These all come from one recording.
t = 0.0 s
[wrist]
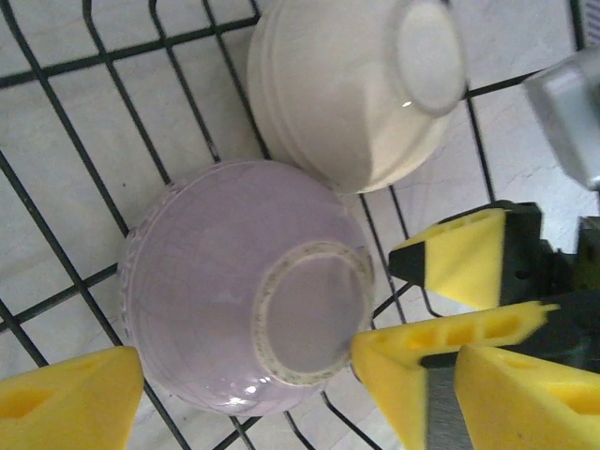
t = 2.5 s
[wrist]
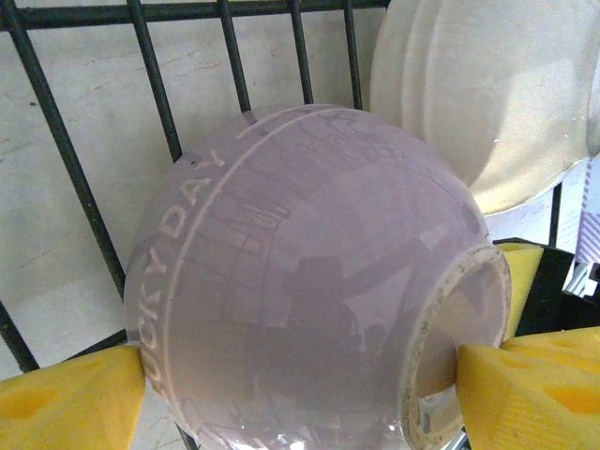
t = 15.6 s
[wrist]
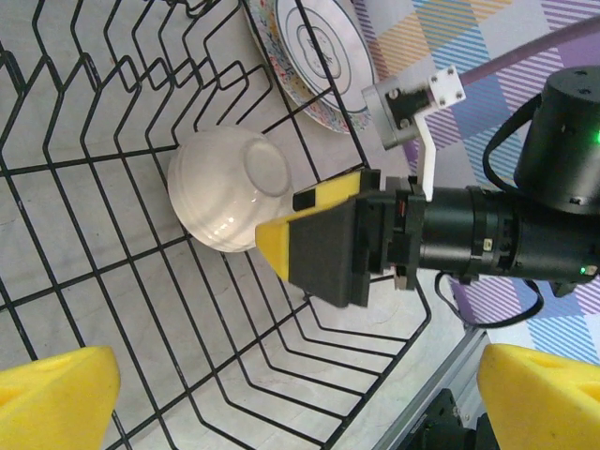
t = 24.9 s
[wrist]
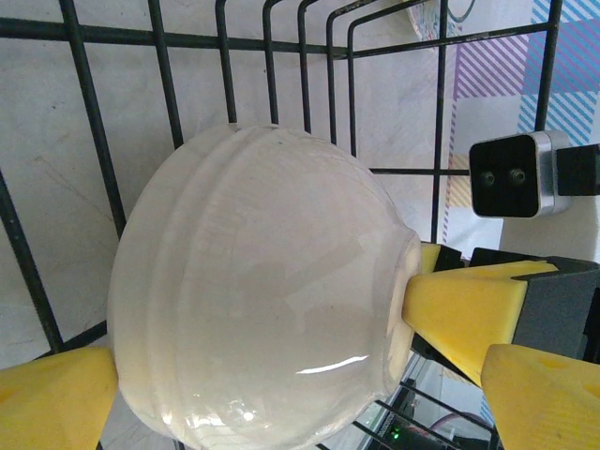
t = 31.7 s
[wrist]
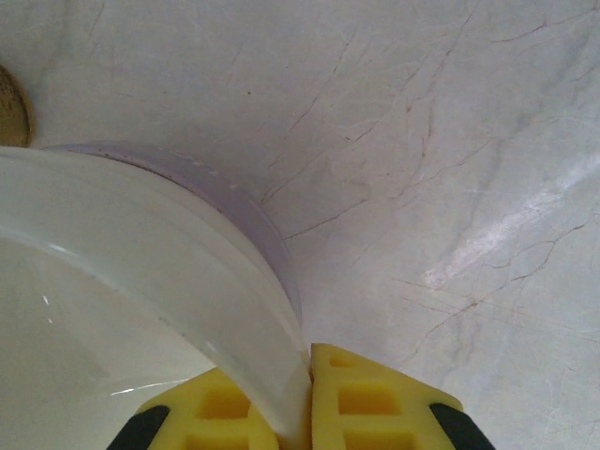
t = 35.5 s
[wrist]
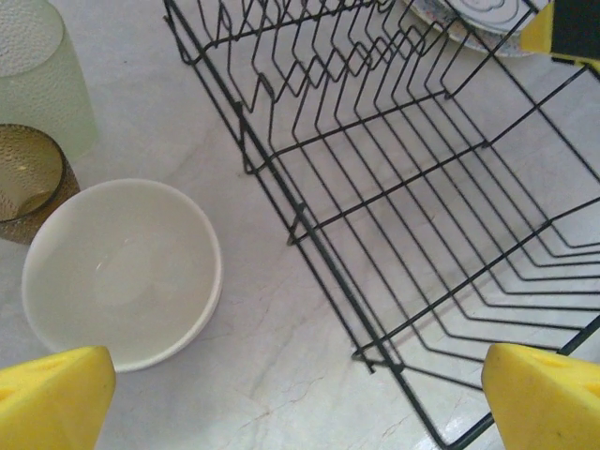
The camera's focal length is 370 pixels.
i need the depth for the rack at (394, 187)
I'd say 383 mm.
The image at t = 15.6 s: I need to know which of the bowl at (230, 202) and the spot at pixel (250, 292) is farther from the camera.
The spot at pixel (250, 292) is further away.
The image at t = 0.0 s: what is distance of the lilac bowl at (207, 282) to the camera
Roughly 120 mm from the viewpoint.
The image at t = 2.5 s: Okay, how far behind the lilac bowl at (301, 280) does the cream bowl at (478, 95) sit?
Something like 46 mm.
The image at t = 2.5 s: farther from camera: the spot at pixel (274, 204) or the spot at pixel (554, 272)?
The spot at pixel (554, 272) sits farther back.
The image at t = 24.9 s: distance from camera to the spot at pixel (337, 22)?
I'd estimate 231 mm.
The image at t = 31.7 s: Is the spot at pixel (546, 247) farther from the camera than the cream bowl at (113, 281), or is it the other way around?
The spot at pixel (546, 247).
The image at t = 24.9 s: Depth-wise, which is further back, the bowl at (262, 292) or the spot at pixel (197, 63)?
The spot at pixel (197, 63) lies farther out.
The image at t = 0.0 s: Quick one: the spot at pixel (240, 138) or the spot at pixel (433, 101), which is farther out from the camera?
The spot at pixel (240, 138) sits farther back.
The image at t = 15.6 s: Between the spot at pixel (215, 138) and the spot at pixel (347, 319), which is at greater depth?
Farther: the spot at pixel (347, 319)
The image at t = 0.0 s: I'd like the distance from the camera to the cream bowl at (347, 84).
The cream bowl at (347, 84) sits about 149 mm away.
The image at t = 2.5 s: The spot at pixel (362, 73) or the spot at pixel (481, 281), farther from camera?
The spot at pixel (362, 73) is further.
